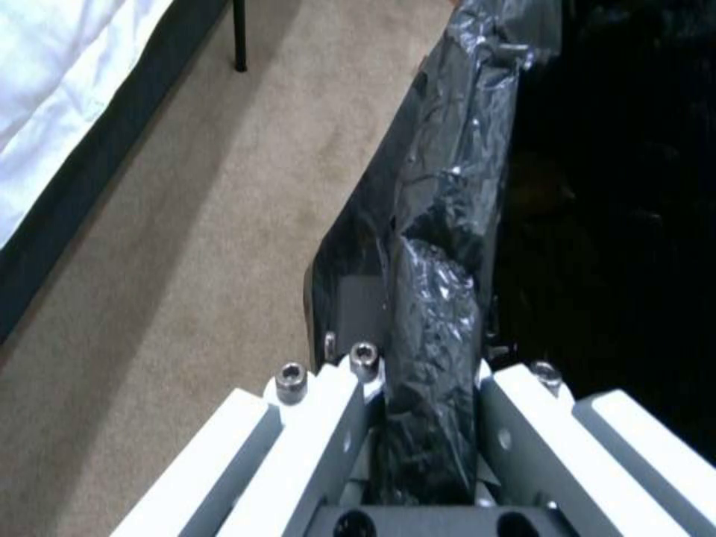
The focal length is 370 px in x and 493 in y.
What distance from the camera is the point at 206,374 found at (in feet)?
1.778

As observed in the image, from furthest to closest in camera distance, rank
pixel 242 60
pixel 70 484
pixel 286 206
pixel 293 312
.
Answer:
pixel 242 60
pixel 286 206
pixel 293 312
pixel 70 484

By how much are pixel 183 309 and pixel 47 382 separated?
0.181 m

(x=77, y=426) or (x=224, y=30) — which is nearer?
(x=77, y=426)

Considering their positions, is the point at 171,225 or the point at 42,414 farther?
the point at 171,225

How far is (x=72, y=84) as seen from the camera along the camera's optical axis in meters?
0.259

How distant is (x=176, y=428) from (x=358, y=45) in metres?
0.814

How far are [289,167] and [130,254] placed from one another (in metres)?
0.310

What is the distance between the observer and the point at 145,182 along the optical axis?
0.653 metres

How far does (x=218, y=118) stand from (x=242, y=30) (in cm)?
15.9

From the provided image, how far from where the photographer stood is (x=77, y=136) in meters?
0.275

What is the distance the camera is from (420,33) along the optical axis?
1.070 meters

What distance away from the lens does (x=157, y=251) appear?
1.980ft

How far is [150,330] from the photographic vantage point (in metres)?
0.549

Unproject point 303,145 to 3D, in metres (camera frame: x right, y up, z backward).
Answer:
(-0.110, 0.197, -0.778)

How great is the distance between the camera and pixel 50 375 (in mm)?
495

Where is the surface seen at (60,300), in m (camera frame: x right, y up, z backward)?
(-0.439, -0.036, -0.537)

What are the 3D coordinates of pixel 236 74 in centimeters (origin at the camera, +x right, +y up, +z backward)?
(-26.8, 32.7, -81.9)

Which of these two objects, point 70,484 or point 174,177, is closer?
point 70,484

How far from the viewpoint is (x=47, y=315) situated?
0.525m

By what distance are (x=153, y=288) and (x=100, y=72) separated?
1.146 feet

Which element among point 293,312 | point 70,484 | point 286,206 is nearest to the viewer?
point 70,484

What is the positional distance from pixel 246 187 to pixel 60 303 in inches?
12.62
